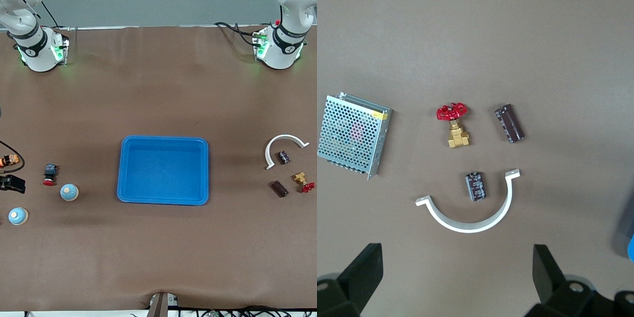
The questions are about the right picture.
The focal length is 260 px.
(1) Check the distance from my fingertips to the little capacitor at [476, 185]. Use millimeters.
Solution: 292 millimeters.
